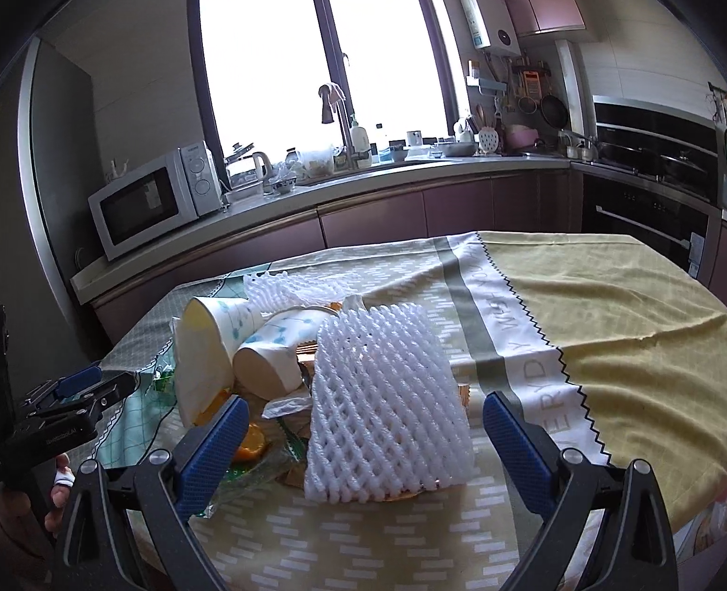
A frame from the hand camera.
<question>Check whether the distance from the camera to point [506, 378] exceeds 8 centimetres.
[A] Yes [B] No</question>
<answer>A</answer>
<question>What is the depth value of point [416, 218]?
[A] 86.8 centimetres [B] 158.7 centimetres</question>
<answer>A</answer>
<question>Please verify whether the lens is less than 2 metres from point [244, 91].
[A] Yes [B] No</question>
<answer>A</answer>
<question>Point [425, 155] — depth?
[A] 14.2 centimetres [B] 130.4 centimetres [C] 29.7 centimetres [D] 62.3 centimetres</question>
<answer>B</answer>
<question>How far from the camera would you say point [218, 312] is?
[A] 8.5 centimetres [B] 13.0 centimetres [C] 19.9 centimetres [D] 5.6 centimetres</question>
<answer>C</answer>
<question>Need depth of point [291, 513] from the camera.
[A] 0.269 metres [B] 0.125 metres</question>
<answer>B</answer>
